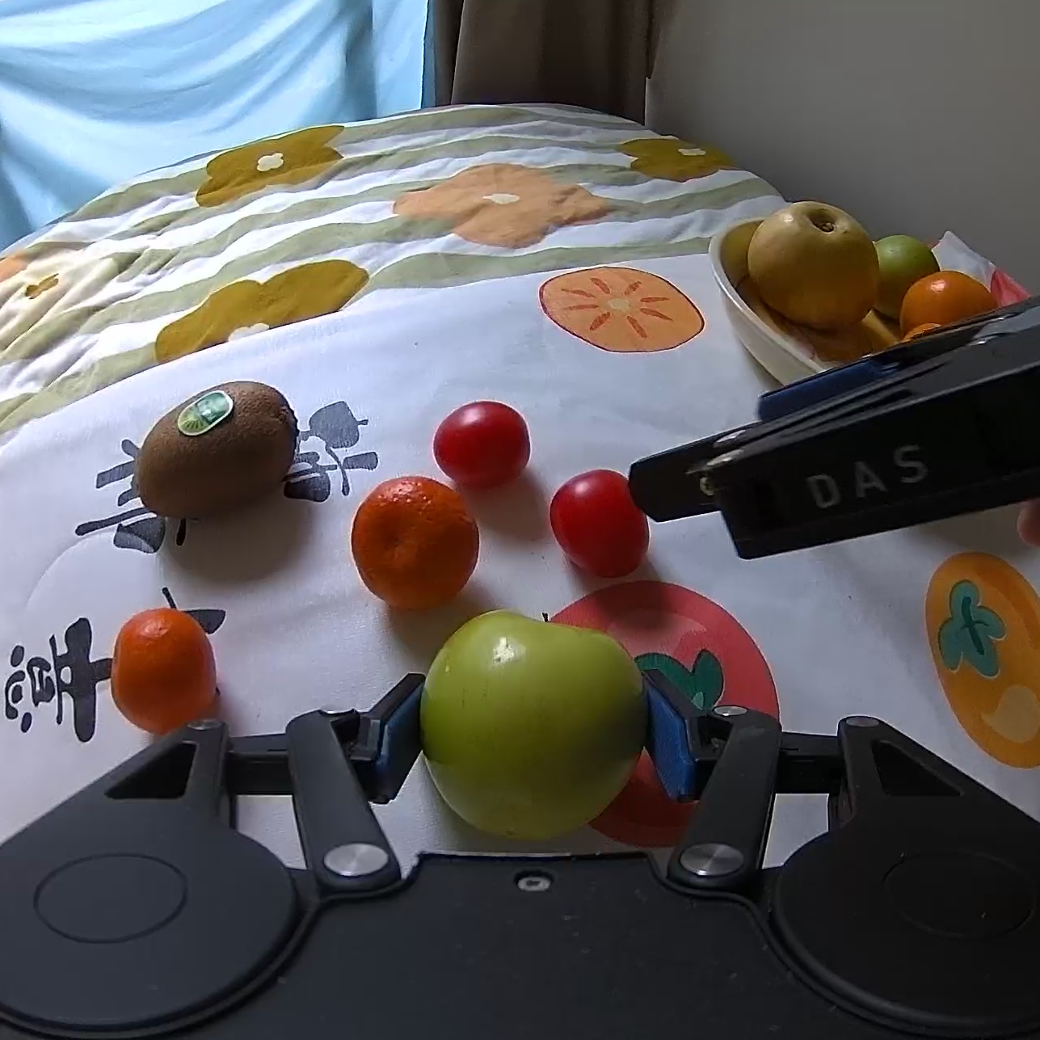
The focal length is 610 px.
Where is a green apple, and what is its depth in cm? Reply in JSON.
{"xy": [533, 713], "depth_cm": 11.5}
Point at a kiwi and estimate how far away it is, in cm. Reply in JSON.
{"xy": [228, 443], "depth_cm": 18.6}
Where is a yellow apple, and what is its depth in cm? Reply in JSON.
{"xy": [811, 261], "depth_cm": 25.2}
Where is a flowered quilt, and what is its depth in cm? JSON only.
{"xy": [228, 246], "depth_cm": 68.1}
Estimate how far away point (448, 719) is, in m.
0.12
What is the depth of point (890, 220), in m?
0.80
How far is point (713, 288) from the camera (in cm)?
31.3
